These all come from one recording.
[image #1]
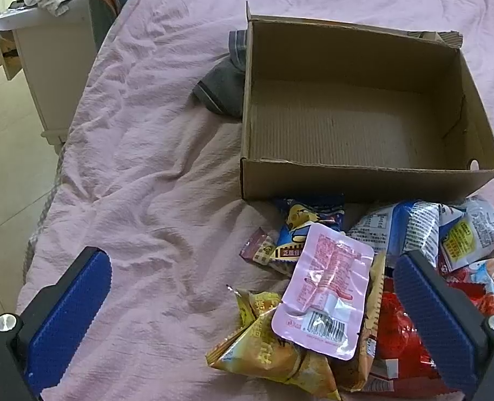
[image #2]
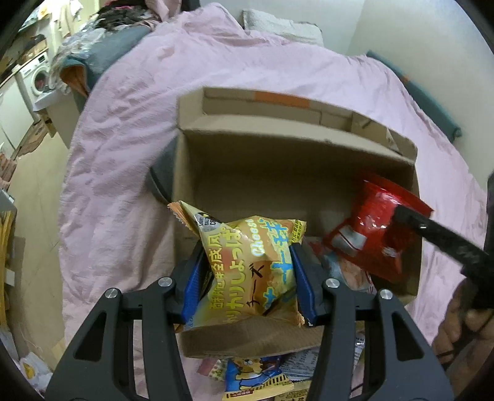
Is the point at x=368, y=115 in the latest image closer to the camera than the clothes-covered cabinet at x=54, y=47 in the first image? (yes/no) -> Yes.
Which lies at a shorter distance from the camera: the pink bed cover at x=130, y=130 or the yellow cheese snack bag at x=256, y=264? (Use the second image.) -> The yellow cheese snack bag.
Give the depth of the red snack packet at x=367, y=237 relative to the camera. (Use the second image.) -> 6.2 inches.
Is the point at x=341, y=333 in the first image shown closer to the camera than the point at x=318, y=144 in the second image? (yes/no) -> No.
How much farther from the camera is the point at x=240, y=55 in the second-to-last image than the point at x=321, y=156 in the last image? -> 13.0 inches.
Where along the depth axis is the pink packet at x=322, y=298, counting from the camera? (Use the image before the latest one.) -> 8.7 inches.
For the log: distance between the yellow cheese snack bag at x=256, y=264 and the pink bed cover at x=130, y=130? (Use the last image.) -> 13.2 inches.
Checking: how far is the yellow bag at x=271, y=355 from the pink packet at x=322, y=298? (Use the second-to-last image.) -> 2.1 inches.
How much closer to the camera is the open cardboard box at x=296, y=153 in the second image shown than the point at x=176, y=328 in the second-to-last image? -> 3.1 inches.
